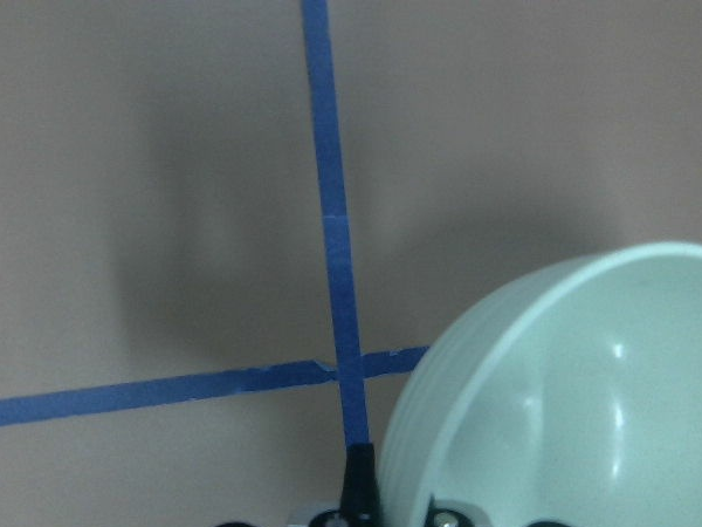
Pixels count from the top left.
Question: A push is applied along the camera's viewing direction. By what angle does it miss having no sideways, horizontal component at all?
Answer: about 11 deg

